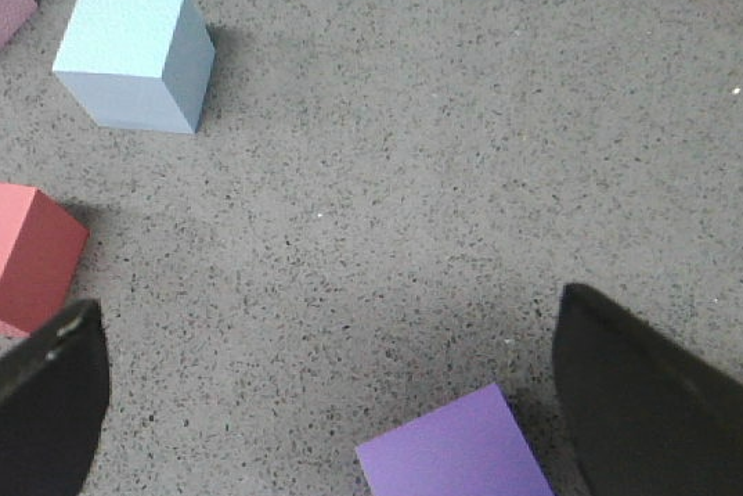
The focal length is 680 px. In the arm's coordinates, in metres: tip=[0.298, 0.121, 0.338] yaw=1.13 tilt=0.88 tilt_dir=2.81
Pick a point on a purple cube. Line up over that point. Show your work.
Purple cube: at (460, 462)
Where the gripper would land: (398, 456)
Gap right in the picture ~ 0.022 m
Gap up in the picture ~ -0.003 m
Picture right, in the arm's axes = (cos(yaw), sin(yaw)) = (cos(1.13), sin(1.13)) = (0.427, 0.904)
Picture up, in the arm's axes = (-sin(yaw), cos(yaw)) = (-0.904, 0.427)
Move = gap right * picture right + gap up * picture up = 0.022 * (0.427, 0.904) + (-0.003) * (-0.904, 0.427) = (0.012, 0.019) m
Target = tip + move = (0.298, 0.121) + (0.012, 0.019) = (0.310, 0.140) m
Length of the move = sqrt(0.012**2 + 0.019**2) = 0.022 m
Lined up to begin with (within 0.02 m)? 0.022 >= 0.02, so no
